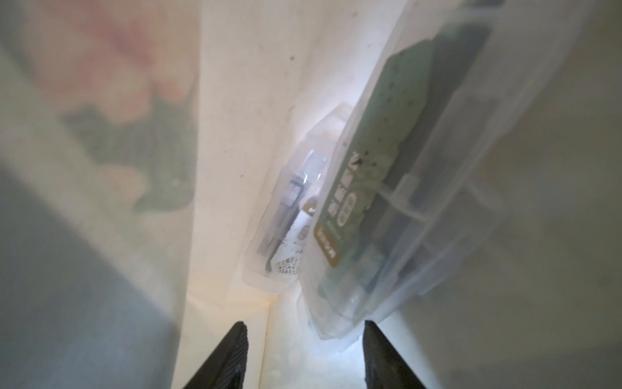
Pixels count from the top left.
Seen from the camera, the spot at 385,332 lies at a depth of 129 mm.
